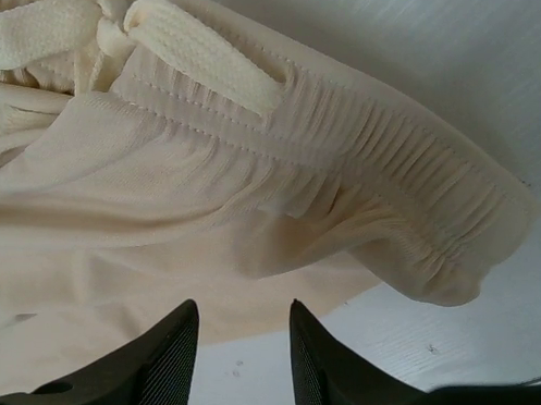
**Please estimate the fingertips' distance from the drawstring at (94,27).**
10.0cm

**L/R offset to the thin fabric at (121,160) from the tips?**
left by 3.9cm

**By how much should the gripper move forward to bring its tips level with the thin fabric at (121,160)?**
3.1cm

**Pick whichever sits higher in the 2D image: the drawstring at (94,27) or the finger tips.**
the drawstring at (94,27)

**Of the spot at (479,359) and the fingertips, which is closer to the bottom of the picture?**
the spot at (479,359)

